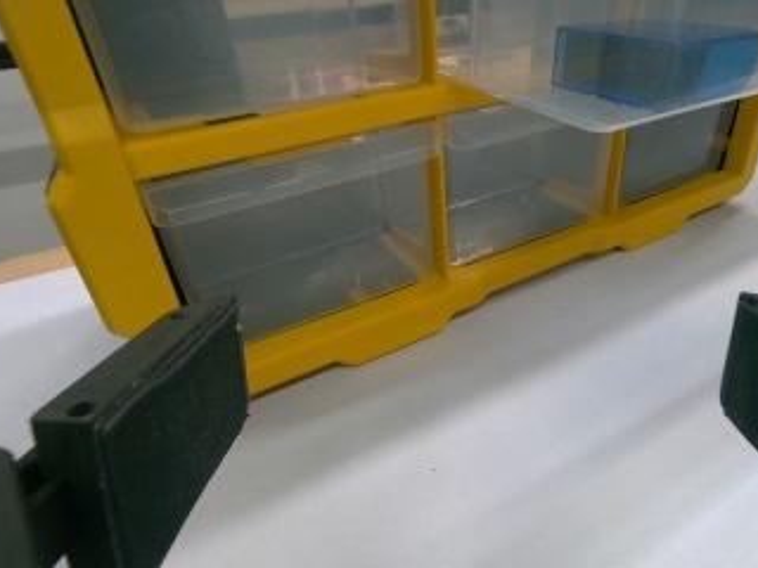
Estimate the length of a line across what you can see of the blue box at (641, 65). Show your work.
Real size ≈ 7.0 cm
Opposite edges: (555, 65), (754, 65)
Size in the image = 754 − 555 = 199 px
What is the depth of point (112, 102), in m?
0.162
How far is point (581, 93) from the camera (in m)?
0.175
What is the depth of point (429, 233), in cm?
25.2
